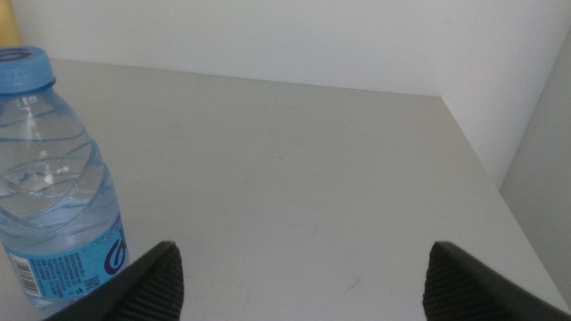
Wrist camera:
In the pointing direction, the distance still to close between the jaws and the bottle is 8.6 centimetres.
The left-right offset of the bottle with respect to the end effector is 12.4 centimetres to the left.
